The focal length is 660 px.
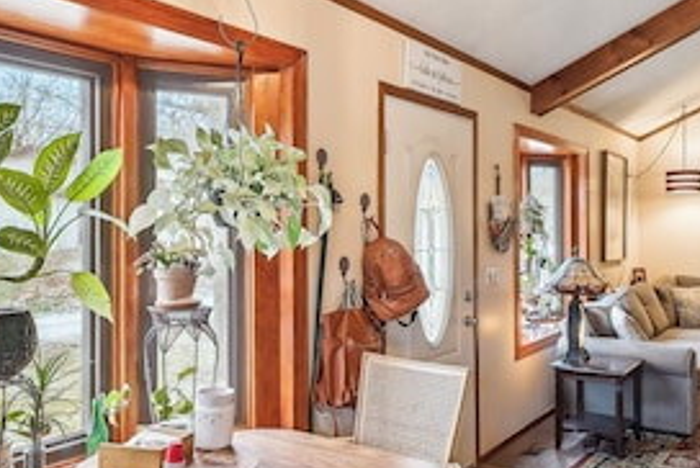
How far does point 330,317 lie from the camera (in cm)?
264

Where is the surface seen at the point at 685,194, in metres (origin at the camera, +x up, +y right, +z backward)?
(0.42, 3.56, -6.45)

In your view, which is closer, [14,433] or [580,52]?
[14,433]

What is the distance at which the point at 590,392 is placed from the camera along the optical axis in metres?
4.17

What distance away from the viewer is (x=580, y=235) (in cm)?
535

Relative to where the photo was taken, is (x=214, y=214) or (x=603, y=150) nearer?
(x=214, y=214)

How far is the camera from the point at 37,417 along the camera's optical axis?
1.93 m

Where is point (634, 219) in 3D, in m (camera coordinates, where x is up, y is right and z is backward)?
(0.15, 3.05, -6.60)

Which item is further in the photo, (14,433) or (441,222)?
(441,222)

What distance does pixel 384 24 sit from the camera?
303 cm

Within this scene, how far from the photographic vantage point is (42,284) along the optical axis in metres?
2.20

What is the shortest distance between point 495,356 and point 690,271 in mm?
3693

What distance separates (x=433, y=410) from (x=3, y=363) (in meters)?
1.15

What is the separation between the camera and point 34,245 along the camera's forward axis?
5.83 feet

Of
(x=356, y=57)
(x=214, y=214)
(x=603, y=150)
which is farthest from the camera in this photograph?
(x=603, y=150)

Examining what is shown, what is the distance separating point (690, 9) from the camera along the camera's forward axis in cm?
362

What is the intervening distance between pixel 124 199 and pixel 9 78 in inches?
18.4

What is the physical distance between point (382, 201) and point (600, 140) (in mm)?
3351

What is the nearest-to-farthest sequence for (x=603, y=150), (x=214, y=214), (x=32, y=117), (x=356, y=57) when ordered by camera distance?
(x=214, y=214)
(x=32, y=117)
(x=356, y=57)
(x=603, y=150)

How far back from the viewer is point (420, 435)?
208cm

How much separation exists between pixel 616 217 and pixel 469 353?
9.95 ft

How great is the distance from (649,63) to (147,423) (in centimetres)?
401

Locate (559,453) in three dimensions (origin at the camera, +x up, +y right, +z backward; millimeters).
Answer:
(-1364, 1318, -3885)
